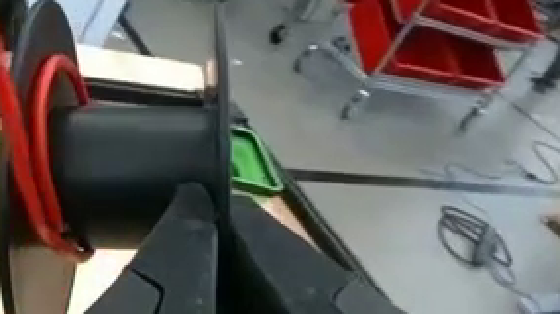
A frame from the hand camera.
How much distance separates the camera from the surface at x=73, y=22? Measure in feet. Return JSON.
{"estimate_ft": 5.9}
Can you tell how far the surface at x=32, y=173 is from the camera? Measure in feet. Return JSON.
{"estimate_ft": 0.4}
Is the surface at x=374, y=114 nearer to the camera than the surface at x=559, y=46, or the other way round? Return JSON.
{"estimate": "surface at x=374, y=114"}
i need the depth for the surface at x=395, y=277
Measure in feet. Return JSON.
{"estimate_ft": 7.8}
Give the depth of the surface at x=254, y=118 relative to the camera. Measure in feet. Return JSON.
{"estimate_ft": 9.2}
